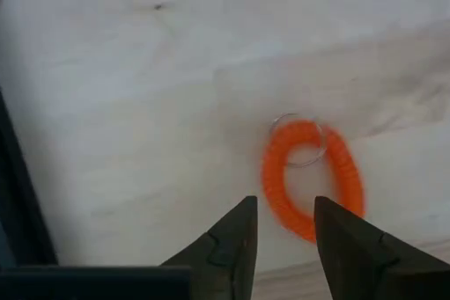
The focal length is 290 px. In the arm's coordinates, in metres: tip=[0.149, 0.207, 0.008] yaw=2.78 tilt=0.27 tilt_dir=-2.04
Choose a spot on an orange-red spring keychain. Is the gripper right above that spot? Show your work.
Orange-red spring keychain: at (313, 180)
Going straight down, the gripper lands at: (282, 198)
Error right in the image ≈ 0.016 m
Error up in the image ≈ 0.007 m
Image right, in the arm's axes = (cos(yaw), sin(yaw)) = (cos(2.78), sin(2.78)) = (-0.935, 0.354)
Image up, in the arm's axes = (-sin(yaw), cos(yaw)) = (-0.354, -0.935)
Move = error right × image right + error up × image up = 0.016 × (-0.935, 0.354) + 0.007 × (-0.354, -0.935) = (-0.017, -0.001) m
Goal = tip + move = (0.149, 0.207) + (-0.017, -0.001) = (0.132, 0.206) m
Length of the move = √((-0.017)² + (-0.001)²) = 0.017 m
Lined up (within 0.02 m)? 0.017 < 0.02, so yes
